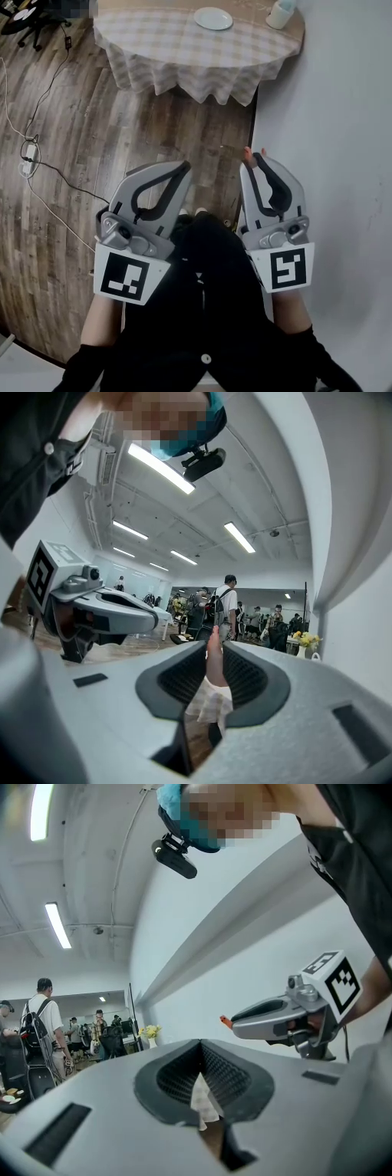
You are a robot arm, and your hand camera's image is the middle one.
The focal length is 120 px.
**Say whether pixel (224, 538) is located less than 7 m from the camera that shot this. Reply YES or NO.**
YES.

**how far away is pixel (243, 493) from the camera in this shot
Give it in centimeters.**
In this image, the depth of pixel (243, 493) is roughly 162.6 cm.

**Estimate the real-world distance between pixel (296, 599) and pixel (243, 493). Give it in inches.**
Straight-line distance, pixel (296, 599) to pixel (243, 493): 238.0 in.

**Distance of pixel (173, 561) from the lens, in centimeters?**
In camera coordinates, pixel (173, 561) has a depth of 663.4 cm.

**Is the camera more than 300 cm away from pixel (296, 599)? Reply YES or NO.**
YES.

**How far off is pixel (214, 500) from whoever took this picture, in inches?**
The z-distance from the camera to pixel (214, 500) is 86.2 in.

